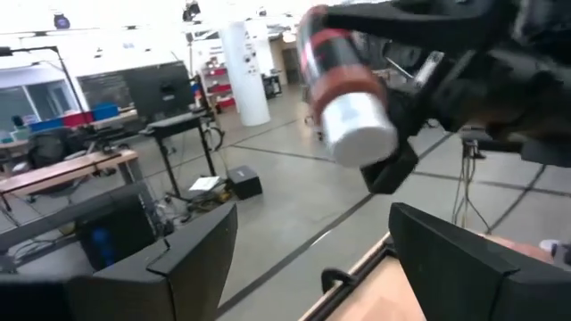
Q1. Along the hand's up/down axis, how far is the white cap from the gripper's pointing line?
A1. up: 25mm

